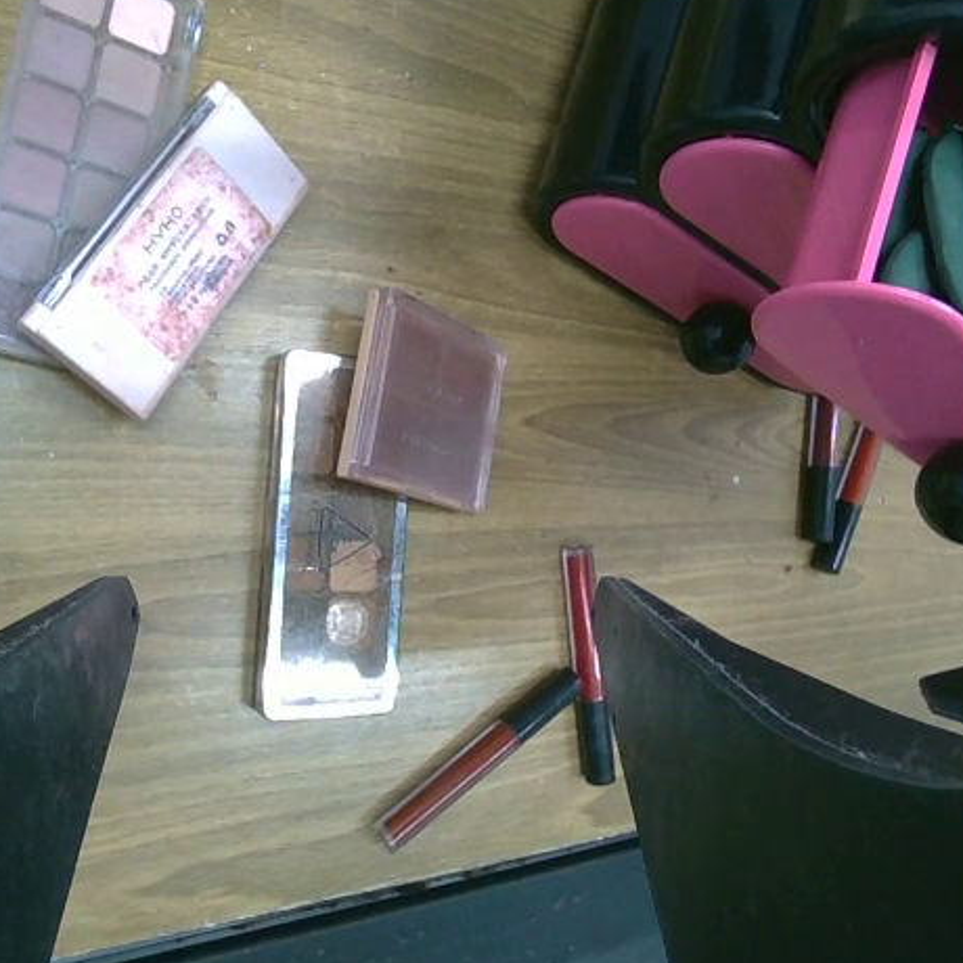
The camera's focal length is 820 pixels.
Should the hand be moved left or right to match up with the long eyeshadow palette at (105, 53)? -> Left, I think.
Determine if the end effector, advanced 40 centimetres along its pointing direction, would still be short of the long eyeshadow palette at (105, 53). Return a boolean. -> False
